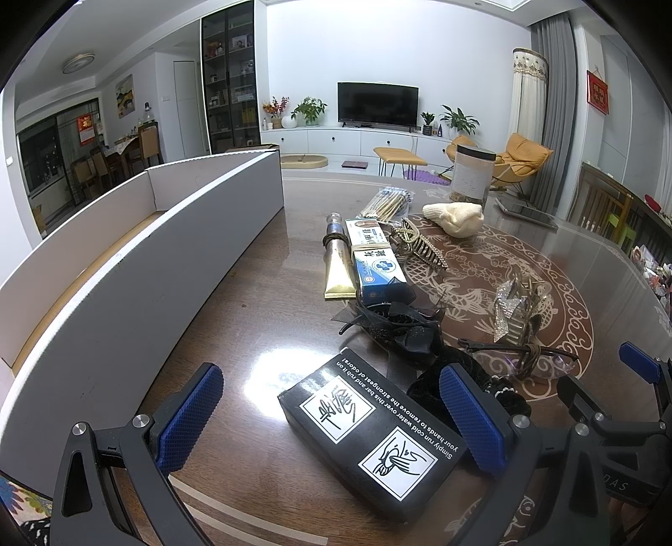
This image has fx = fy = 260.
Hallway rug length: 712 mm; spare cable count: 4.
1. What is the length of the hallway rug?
712 mm
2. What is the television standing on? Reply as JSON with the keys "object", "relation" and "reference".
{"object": "television", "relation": "on", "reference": "white cabinet"}
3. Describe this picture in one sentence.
A robot's grippers reach over a shiny brown table scattered with small household items, with a bright living room behind it.
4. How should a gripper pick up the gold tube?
Grip it gently around the middle so its contents aren't squeezed out.
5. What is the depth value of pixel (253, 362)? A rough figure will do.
20 cm.
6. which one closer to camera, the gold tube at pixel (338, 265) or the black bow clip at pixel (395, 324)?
The black bow clip.
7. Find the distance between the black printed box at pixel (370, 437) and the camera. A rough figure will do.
12 cm.
